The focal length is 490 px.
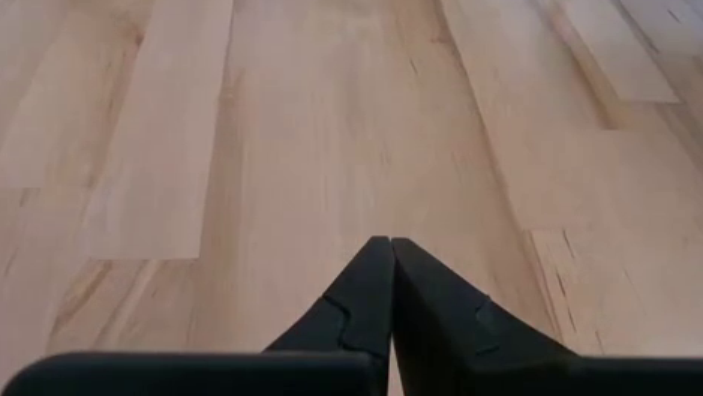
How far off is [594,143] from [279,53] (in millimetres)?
181

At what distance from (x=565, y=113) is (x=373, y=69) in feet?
0.366

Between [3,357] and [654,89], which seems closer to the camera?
[3,357]

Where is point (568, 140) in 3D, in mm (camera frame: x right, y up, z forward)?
(117, 31, 259)

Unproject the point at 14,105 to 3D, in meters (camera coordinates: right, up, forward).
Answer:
(-0.160, 0.044, 0.227)

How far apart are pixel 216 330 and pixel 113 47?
17.5 cm

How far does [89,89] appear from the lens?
239 mm

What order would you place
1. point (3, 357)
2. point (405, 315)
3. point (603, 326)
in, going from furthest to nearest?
point (603, 326) > point (3, 357) > point (405, 315)

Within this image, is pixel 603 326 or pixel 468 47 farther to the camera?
pixel 468 47

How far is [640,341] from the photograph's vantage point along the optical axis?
19.4cm

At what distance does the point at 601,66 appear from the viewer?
0.305 meters

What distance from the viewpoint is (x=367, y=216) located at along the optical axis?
21.4cm

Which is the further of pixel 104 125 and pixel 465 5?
pixel 465 5

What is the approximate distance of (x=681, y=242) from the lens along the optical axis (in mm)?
227

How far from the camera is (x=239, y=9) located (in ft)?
0.964

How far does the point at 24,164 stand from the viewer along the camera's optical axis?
20.8 centimetres

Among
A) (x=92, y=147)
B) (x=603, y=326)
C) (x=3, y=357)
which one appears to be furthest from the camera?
(x=92, y=147)

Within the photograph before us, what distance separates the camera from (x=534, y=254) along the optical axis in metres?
0.213

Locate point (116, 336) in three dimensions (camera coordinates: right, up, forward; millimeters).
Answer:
(-82, -48, 171)

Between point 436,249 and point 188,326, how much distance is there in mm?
103

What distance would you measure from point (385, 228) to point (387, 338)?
14.8 cm

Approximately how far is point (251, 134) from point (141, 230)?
0.068 meters

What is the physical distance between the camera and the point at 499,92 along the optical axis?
10.89 inches
